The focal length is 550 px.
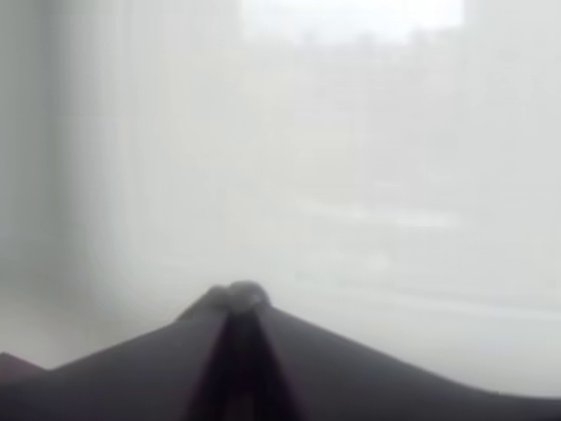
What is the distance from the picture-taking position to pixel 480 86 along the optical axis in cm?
69.8

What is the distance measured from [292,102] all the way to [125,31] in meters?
0.333

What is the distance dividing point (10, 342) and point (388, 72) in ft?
3.695

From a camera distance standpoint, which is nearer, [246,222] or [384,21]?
[384,21]

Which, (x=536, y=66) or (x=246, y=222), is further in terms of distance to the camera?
(x=246, y=222)

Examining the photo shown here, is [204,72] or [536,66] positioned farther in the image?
[204,72]

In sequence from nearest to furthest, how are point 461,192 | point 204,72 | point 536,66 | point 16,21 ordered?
point 536,66 < point 461,192 < point 204,72 < point 16,21

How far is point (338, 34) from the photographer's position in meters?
0.754

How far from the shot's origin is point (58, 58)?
96.2cm

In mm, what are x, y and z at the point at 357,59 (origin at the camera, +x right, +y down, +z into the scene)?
(112, -213, 754)

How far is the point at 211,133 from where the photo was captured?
0.876 meters

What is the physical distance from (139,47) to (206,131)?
0.631 feet

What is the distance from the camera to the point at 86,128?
0.976m

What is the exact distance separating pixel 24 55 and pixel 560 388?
1.160m

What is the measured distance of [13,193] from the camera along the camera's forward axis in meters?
1.109

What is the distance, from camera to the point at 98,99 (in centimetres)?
94.9

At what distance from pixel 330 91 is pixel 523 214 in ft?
1.084

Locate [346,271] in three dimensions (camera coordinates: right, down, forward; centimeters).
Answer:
(10.4, 9.6, 85.0)

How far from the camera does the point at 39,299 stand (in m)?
1.158

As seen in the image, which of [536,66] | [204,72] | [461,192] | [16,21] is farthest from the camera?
[16,21]

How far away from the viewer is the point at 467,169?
2.418 feet

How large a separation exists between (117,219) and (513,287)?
2.310ft

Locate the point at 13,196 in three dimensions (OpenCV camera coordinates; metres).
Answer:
(-0.588, -0.024, 1.111)
